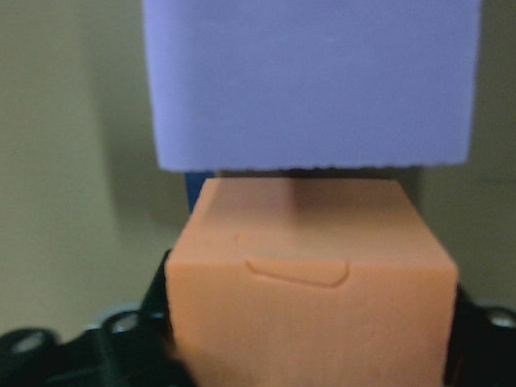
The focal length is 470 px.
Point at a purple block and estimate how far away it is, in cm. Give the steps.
Position in the image: (312, 39)
Edge pixels: (147, 43), (477, 43)
Apparent size = 477 − 147 = 330 px
True size ≈ 5.8 cm
Distance from the camera = focal length × true size ÷ apparent size = 470 × 5.8 ÷ 330 = 8.3 cm
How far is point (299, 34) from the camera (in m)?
0.082
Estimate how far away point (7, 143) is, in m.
0.157
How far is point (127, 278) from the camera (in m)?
0.167
